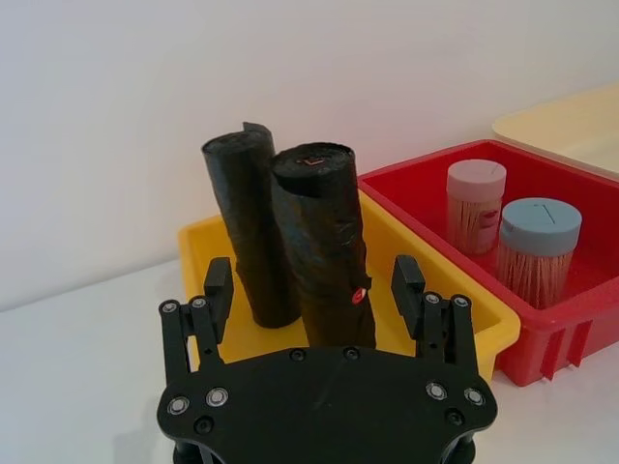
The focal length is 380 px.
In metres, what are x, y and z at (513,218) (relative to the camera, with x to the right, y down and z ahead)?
(0.159, -0.011, 0.295)

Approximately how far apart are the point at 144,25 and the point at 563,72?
0.570m

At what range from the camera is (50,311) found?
1.354 ft

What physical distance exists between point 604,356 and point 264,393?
306 mm

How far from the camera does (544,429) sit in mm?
246

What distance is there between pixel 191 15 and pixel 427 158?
29.6 cm

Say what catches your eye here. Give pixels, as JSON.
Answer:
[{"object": "garbage bag", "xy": [324, 233]}]

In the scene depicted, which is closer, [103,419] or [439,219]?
[103,419]

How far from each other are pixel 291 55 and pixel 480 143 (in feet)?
0.827

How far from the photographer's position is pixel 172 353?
135mm

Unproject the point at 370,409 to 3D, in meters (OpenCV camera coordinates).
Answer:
(0.017, 0.048, 0.103)

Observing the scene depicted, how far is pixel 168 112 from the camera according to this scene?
1.240 feet

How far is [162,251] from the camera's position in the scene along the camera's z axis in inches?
18.06

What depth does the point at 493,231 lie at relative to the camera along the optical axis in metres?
0.378

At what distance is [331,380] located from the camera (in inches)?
4.36

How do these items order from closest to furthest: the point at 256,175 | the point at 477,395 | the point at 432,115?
the point at 477,395
the point at 256,175
the point at 432,115

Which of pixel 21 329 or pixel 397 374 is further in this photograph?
pixel 21 329

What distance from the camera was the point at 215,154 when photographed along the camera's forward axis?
0.265 meters
